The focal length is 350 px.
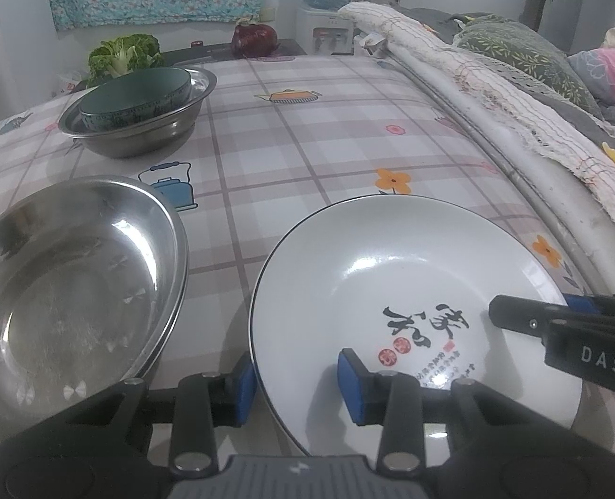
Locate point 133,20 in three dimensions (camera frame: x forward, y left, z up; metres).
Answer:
(1.506, 0.956, 1.320)

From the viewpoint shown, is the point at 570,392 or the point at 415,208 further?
the point at 415,208

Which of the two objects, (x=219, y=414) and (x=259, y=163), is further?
(x=259, y=163)

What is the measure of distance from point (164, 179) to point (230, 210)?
76 mm

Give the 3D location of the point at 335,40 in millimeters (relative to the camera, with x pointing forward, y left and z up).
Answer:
(1733, -165, 1180)

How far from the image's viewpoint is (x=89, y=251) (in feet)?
0.688

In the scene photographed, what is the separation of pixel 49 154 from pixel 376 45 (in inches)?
24.32

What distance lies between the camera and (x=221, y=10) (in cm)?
164.1

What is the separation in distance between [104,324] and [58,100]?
491 millimetres

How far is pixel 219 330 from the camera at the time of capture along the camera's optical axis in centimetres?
18.7

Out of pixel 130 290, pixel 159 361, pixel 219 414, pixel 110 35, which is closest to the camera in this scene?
pixel 219 414

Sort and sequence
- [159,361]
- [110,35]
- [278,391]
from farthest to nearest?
1. [110,35]
2. [159,361]
3. [278,391]

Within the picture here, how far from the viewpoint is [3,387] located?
0.467 ft

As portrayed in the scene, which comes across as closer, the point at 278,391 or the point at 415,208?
the point at 278,391

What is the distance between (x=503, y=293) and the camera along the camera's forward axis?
0.647ft

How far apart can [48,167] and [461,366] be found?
1.361 ft

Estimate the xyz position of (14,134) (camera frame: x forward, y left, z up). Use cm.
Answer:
(36.8, 43.0, 18.4)

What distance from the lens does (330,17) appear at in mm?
1612

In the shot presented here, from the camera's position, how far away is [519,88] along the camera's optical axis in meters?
0.432

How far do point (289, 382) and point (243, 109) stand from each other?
0.324 meters

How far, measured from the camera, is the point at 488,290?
0.665 feet

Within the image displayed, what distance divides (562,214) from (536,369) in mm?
209

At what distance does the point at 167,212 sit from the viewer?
19.8 centimetres
